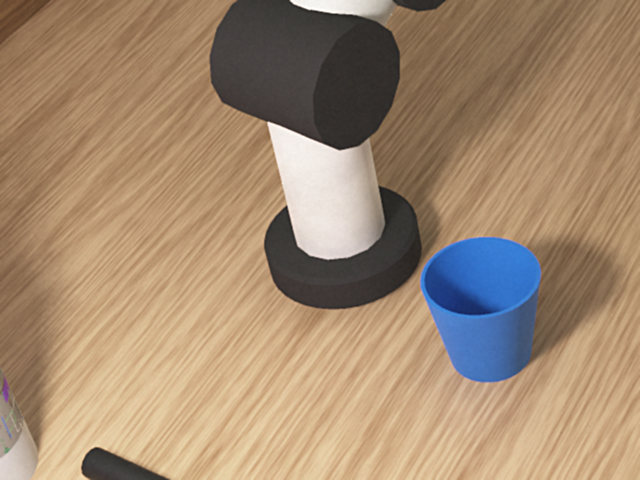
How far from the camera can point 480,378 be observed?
1110 mm

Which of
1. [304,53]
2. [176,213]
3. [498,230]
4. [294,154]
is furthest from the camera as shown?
[176,213]

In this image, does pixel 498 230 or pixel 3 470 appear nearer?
pixel 3 470

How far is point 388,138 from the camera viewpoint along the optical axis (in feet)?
4.499

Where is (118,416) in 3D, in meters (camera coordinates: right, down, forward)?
(-0.160, 0.140, 1.154)

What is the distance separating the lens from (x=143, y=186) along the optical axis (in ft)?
4.530

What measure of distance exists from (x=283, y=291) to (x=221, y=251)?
94 millimetres

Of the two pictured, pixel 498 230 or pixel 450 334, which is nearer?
pixel 450 334

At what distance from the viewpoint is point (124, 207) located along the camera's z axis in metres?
1.361

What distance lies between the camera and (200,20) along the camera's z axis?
159.5 centimetres

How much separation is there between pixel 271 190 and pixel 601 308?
343 millimetres

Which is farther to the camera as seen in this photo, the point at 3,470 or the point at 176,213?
the point at 176,213

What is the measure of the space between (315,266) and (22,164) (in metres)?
0.394

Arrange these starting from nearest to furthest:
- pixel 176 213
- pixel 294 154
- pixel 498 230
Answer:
1. pixel 294 154
2. pixel 498 230
3. pixel 176 213

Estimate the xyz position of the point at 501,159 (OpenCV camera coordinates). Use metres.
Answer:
(0.164, -0.073, 1.318)

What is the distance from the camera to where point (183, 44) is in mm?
1563

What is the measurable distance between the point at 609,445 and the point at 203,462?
0.302m

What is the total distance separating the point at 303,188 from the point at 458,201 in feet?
0.607

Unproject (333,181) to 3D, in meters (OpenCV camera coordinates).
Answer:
(0.011, -0.046, 1.147)

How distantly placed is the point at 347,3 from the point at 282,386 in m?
0.302

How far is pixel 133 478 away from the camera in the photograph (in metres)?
1.067

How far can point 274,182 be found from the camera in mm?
1350

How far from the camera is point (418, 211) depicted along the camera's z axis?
50.47 inches
